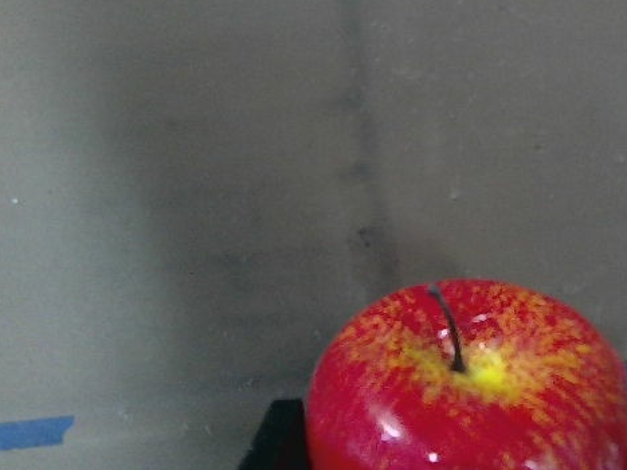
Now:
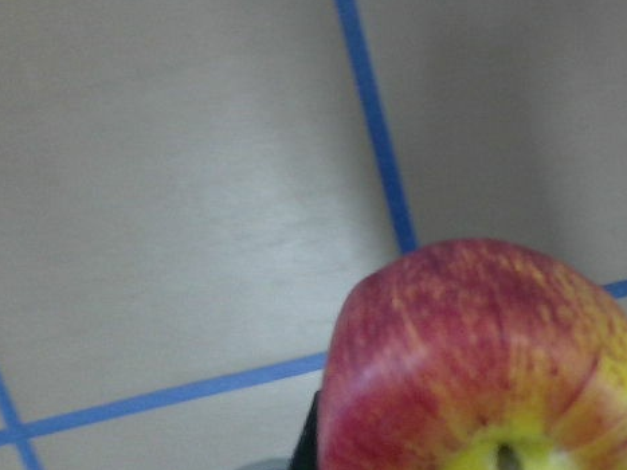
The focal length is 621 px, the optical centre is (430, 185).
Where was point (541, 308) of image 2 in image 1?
moved
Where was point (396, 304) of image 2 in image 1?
moved
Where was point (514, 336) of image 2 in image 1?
moved
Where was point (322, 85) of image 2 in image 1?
out of view
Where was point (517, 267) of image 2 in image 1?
moved
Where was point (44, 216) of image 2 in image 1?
out of view
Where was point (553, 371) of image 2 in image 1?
moved
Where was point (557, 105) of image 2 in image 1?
out of view
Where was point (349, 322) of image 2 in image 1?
moved
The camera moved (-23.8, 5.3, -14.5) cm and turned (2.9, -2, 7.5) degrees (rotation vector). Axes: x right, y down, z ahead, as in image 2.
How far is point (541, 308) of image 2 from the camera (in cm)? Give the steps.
Match in image 1: it moved, so can't triangulate
Depth ≈ 11.8 cm
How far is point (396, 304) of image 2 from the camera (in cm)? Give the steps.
Match in image 1: it moved, so can't triangulate
Depth ≈ 12.4 cm
